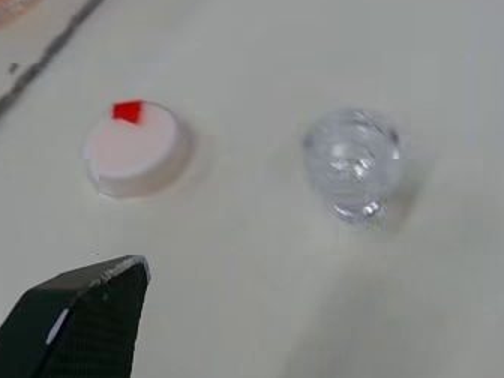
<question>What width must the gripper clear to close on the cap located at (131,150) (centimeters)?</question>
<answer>3.9</answer>
